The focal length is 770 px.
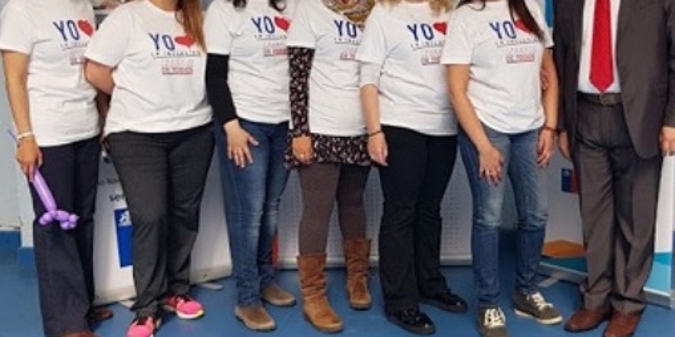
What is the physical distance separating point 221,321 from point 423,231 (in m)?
0.91

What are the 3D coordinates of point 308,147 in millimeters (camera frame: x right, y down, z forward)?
(-107, -80, 2937)

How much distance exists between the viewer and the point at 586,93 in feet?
9.23

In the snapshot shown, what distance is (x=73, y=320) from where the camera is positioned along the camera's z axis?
3051mm

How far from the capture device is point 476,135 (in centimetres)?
268

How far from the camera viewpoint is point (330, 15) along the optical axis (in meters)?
2.84

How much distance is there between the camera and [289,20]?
2.93 meters

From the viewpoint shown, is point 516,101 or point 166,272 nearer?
point 516,101

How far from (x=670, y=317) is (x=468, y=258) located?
963mm

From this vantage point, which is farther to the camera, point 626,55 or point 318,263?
point 318,263

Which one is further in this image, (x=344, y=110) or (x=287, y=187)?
(x=287, y=187)

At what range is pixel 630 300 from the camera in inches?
116

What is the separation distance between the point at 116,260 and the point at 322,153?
111cm

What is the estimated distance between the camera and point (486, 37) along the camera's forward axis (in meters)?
2.65

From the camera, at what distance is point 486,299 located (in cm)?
295

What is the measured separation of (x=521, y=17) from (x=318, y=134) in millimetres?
870

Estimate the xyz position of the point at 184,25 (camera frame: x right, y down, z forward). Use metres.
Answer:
(-0.57, -0.54, 2.90)

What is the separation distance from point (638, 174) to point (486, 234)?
2.00 ft

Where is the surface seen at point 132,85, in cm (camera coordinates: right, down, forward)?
(-75, -30, 284)

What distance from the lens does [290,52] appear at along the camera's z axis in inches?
114

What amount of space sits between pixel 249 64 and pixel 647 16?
1461 mm
